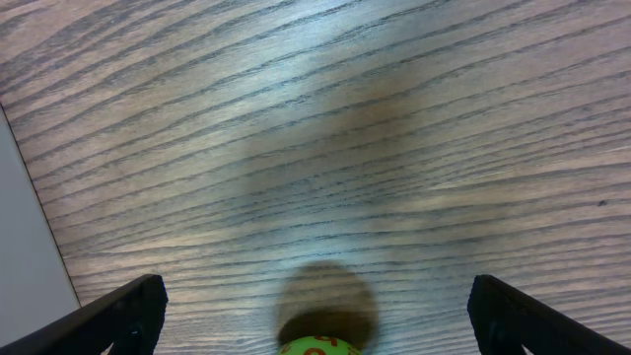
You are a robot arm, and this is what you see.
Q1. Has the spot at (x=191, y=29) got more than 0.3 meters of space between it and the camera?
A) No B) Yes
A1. A

